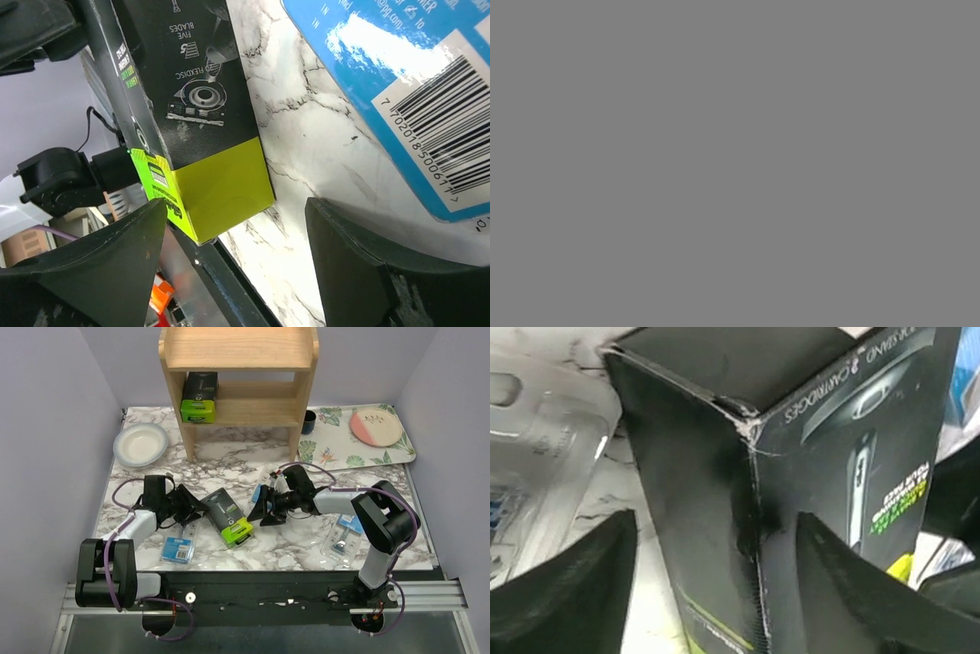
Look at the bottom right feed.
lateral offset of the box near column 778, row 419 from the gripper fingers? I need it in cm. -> 1.5 centimeters right
